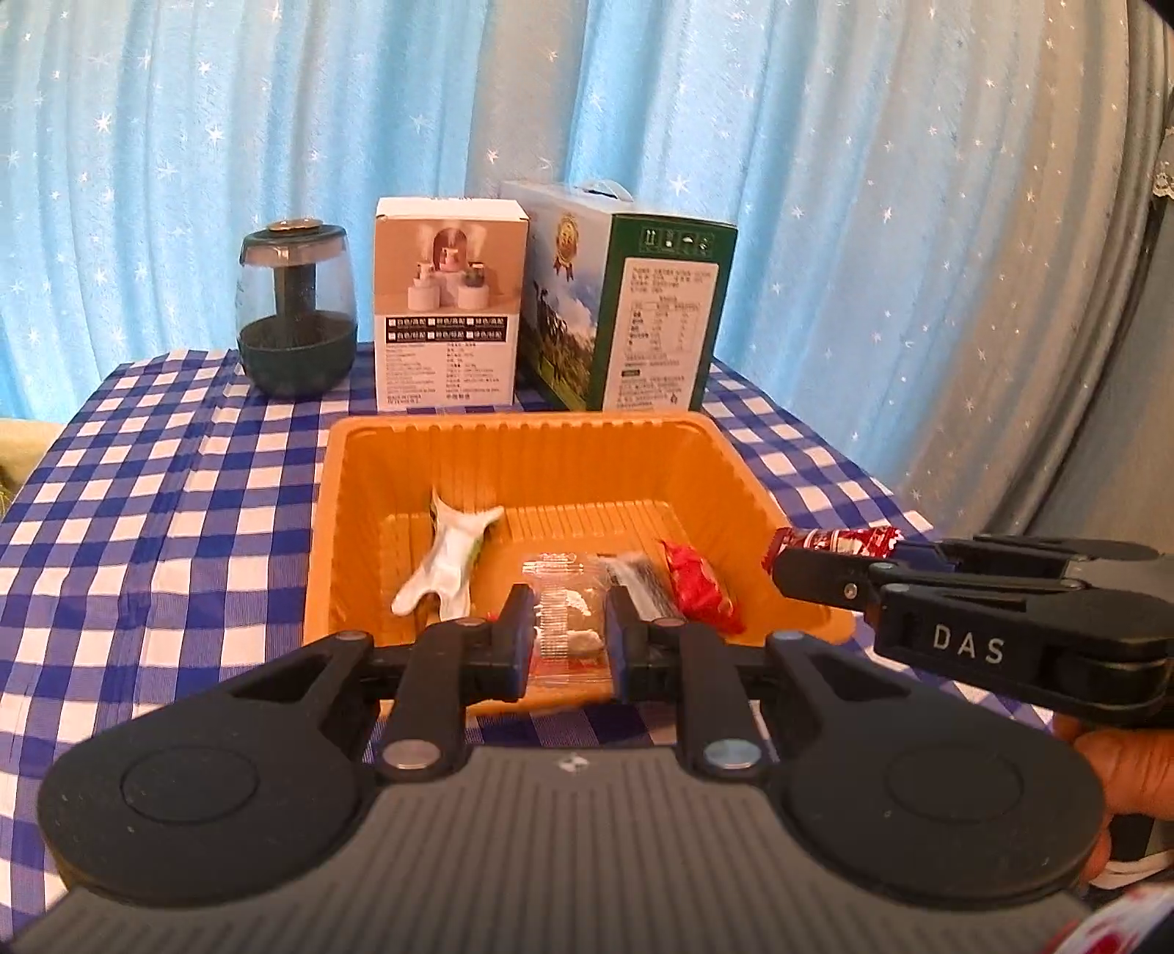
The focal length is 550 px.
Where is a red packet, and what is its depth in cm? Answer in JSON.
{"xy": [698, 594], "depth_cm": 31.2}
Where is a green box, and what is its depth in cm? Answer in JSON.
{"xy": [625, 286], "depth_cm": 42.0}
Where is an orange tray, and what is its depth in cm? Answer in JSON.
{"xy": [577, 481], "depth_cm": 39.8}
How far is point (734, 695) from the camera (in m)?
0.073
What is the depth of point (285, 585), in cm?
30.3
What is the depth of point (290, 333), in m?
0.471
